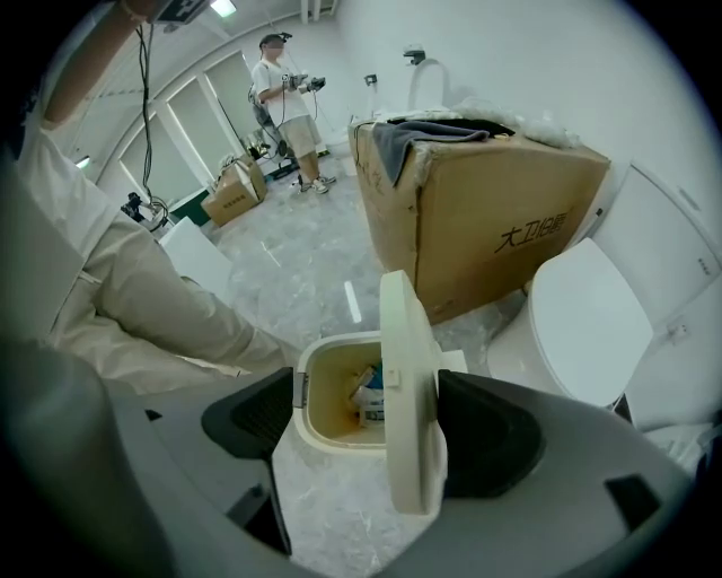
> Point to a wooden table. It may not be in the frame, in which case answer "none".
none
